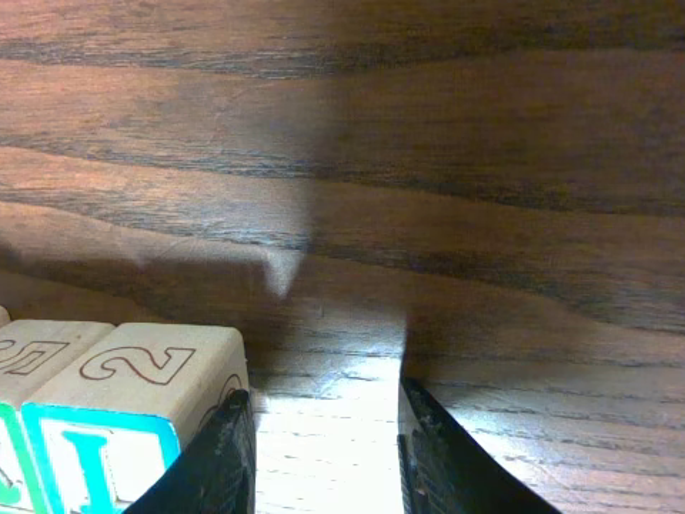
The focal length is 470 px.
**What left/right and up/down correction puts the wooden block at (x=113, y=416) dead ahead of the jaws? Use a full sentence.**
The planar move that aligns the end effector with the wooden block at (x=113, y=416) is 1.3 in left and 0.6 in up.

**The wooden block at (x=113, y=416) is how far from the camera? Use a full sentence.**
From the lens, the wooden block at (x=113, y=416) is about 3.0 in away.

